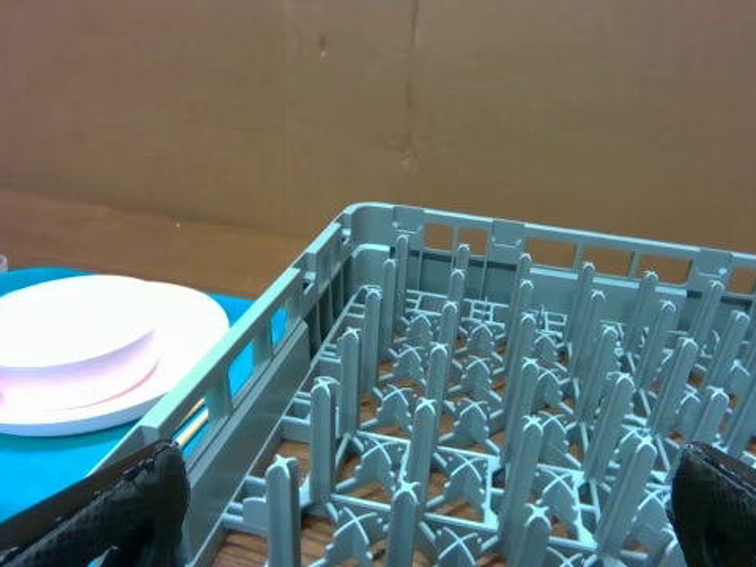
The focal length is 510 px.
Does the white bowl located at 66,331 lie left or right of the jaws?
Left, no doubt.
What is the projected distance from the fingertips to the grey dish rack located at 561,424 along the approach direction?
The grey dish rack located at 561,424: 19.0 cm.
In this wrist-cam shot, is the grey dish rack located at 561,424 right of the fingers? True or false?
True.
tcp to the white bowl located at 66,331 along the approach axis, how far
21.7 cm more.
